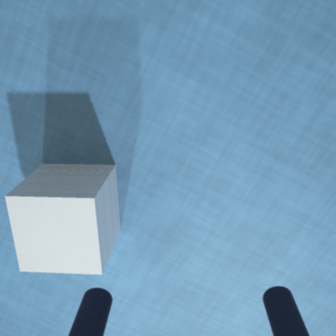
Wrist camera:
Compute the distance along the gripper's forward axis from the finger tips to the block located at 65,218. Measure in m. 0.071m
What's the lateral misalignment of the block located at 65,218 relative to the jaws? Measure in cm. 6.6cm to the left
